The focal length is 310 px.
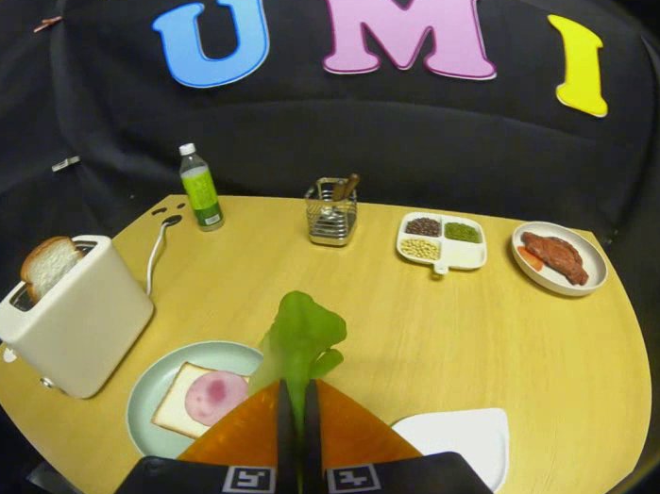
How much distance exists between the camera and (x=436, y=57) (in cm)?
48.0

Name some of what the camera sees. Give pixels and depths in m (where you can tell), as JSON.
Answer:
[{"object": "wire basket", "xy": [333, 214]}, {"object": "leafy greens", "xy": [301, 339]}, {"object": "round pink ham slice", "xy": [215, 395], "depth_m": 0.278}, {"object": "green-labelled bottle", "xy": [200, 189], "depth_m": 0.585}, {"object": "toast slice", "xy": [48, 266], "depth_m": 0.249}, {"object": "wooden table", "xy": [445, 344], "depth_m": 0.357}]

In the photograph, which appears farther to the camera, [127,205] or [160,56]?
[127,205]

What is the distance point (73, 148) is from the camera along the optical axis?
2.328ft

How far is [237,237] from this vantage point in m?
0.62

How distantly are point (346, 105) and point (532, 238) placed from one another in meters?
0.48

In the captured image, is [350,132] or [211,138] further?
[211,138]

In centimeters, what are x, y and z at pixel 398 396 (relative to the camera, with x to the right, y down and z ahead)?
(8.1, 18.9, 30.2)

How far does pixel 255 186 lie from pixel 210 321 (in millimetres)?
486

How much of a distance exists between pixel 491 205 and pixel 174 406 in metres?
0.75

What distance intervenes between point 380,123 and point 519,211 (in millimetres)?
402

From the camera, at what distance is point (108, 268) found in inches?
12.73

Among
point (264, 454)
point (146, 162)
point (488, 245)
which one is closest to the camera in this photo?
point (264, 454)

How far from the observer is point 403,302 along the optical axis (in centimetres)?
43.1

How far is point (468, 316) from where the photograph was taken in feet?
1.29

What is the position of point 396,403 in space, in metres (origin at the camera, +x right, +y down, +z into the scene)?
(0.077, 0.194, 0.294)

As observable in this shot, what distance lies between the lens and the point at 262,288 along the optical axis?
0.48 metres

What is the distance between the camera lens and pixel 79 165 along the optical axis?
2.482 feet
